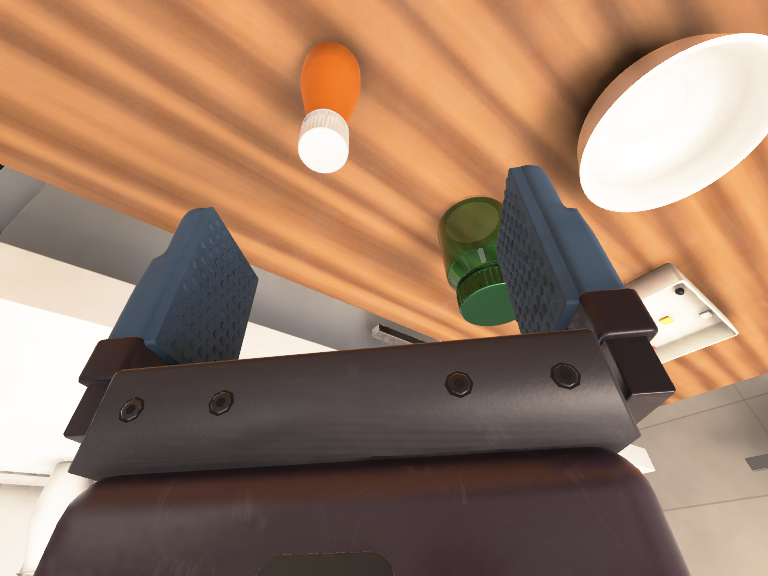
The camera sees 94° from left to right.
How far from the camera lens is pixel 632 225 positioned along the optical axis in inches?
13.70

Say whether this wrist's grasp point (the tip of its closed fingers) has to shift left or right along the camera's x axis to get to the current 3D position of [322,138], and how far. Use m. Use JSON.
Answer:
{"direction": "left", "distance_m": 0.022}

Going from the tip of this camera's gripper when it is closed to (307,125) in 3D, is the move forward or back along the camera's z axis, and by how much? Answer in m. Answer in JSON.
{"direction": "forward", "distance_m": 0.038}

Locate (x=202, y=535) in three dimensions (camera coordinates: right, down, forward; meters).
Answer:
(-0.026, 0.036, 0.053)

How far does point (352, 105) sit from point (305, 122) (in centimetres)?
4.4

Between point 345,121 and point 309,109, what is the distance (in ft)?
0.07

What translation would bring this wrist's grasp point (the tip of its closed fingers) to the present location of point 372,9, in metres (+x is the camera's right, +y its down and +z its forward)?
(0.000, -0.140, 0.079)

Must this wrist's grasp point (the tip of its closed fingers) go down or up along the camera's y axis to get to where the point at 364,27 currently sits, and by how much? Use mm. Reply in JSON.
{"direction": "up", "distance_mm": 135}

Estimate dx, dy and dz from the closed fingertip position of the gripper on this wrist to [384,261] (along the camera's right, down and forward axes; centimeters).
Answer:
(0.7, -0.7, 24.2)

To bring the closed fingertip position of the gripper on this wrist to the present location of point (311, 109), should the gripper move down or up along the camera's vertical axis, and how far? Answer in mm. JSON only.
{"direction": "up", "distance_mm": 71}

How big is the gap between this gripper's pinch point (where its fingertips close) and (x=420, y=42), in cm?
16.3

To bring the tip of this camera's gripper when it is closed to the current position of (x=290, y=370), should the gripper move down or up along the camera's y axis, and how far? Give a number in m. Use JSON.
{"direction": "down", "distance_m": 0.036}

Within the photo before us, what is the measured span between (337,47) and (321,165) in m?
0.09

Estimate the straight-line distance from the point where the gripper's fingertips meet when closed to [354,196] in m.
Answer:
0.19

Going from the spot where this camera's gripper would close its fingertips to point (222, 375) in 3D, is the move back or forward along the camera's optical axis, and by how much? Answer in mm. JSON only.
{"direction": "back", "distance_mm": 60}

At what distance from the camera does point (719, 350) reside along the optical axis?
559mm

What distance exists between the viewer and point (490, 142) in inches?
10.84

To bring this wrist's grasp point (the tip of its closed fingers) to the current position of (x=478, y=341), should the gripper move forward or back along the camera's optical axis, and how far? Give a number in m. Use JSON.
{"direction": "back", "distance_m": 0.062}

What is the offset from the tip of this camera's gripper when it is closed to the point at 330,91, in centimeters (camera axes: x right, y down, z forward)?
(-2.1, -8.2, 5.8)

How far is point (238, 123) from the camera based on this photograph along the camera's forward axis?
0.838ft
